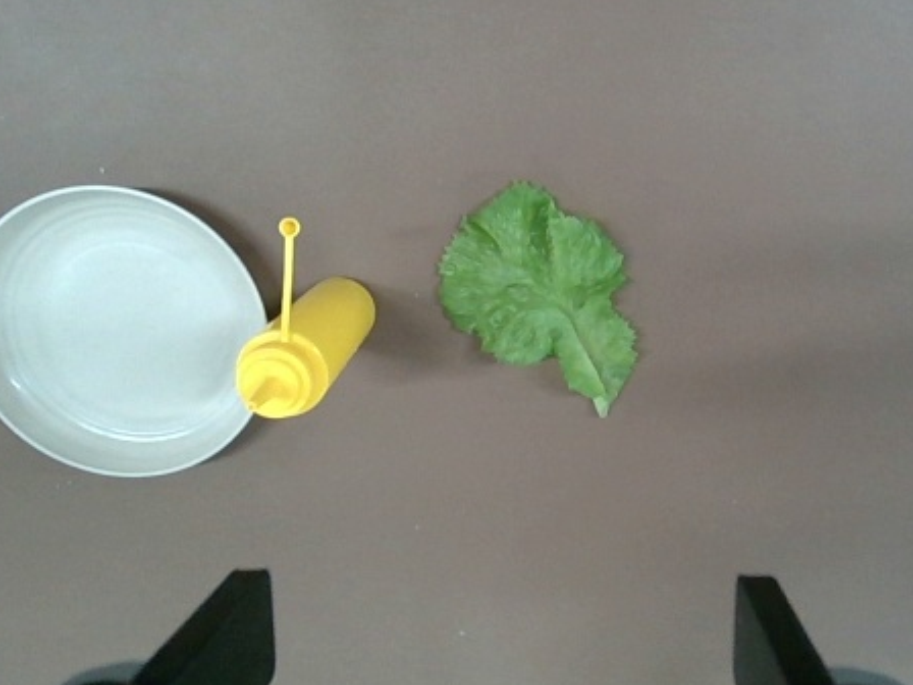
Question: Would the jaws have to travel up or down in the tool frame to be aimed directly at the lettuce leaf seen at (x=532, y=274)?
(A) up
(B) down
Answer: A

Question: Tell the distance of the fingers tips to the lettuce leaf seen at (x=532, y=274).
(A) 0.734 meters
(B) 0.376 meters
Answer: B

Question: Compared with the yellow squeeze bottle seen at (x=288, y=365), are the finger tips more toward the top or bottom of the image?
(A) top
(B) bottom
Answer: B

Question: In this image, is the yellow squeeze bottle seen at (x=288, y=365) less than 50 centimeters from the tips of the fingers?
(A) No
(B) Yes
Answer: B

